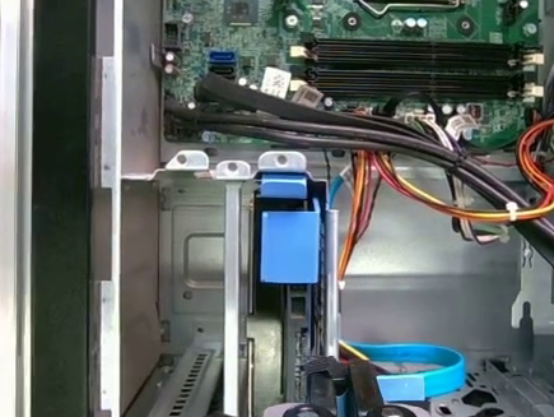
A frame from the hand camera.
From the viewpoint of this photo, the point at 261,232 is 188 millimeters away.
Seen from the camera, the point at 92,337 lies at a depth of 174 millimeters.
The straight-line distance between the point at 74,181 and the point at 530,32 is 293 millimeters.
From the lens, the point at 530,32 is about 312 millimeters away.
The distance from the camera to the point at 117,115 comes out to 173 millimeters.
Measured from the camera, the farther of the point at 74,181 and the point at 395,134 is the point at 395,134.
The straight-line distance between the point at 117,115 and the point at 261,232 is 65 millimeters.
